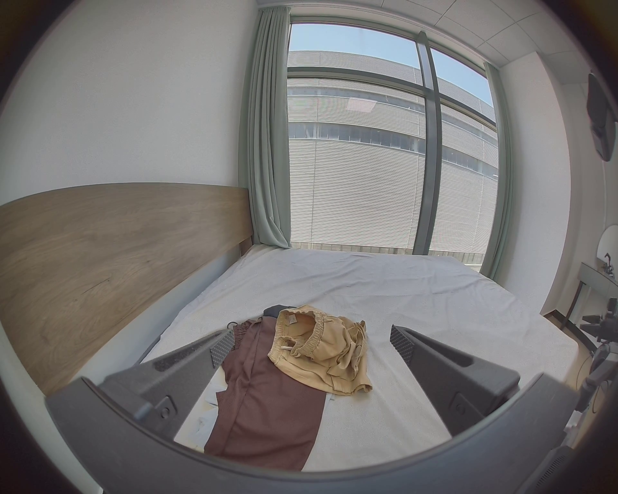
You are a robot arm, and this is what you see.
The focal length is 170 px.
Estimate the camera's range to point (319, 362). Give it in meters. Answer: 0.386
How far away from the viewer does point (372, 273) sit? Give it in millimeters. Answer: 993
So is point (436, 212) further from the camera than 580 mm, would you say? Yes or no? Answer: Yes
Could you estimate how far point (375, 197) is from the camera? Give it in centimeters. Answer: 140.1
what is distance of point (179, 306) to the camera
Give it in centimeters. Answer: 57.7
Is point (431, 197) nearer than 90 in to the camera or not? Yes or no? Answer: Yes
